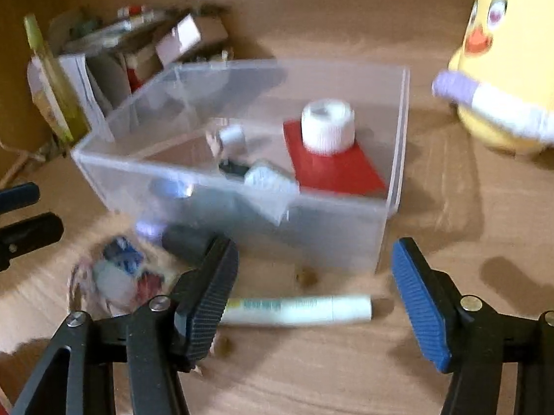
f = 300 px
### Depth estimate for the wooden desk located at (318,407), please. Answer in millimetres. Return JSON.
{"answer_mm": 127}

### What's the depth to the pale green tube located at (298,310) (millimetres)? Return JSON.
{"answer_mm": 161}

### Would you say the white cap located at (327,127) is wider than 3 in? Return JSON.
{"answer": false}

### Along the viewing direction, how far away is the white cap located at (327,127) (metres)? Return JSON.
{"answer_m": 0.216}

